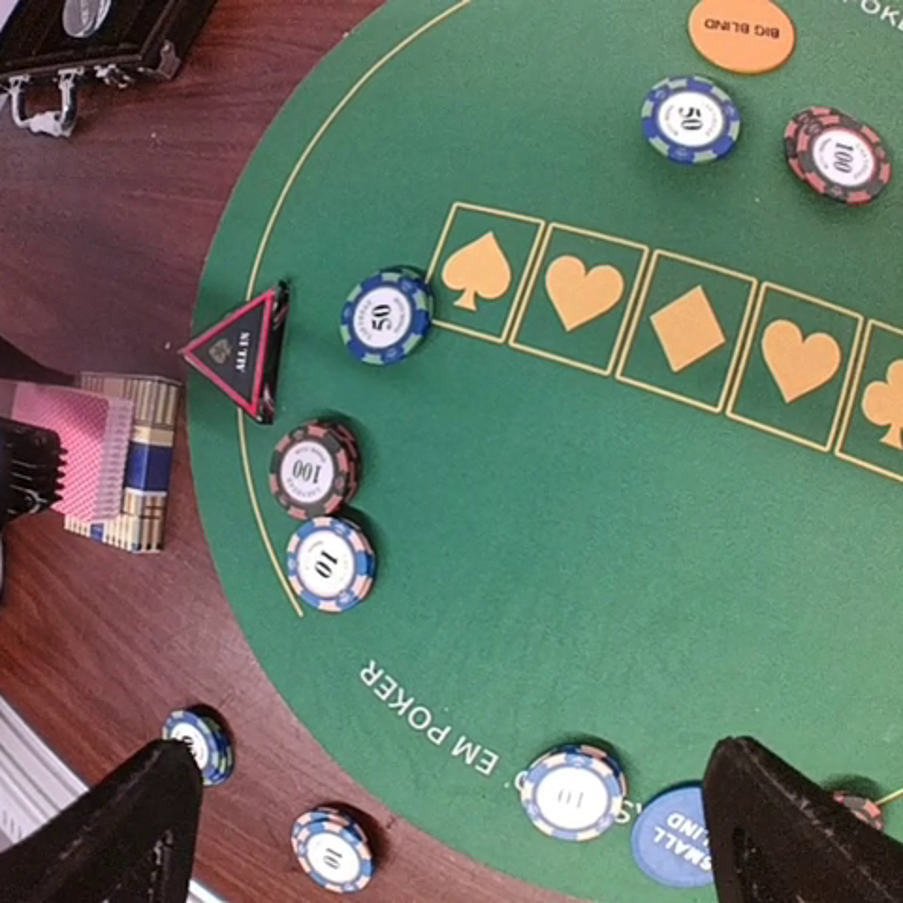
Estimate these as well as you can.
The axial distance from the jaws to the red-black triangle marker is 22.1 centimetres.
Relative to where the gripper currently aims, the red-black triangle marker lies 9.9 centimetres to the left and 1.1 centimetres up.
